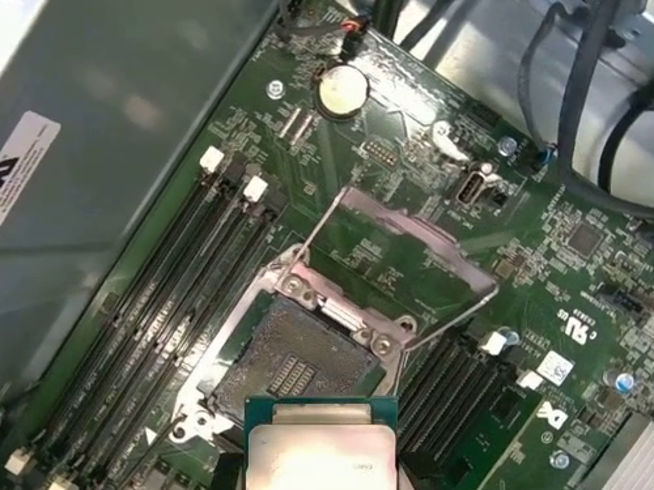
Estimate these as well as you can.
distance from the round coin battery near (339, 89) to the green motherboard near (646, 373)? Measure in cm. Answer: 18.5
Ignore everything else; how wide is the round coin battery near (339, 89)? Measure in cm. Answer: 2.0
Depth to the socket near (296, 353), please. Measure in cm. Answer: 22.4
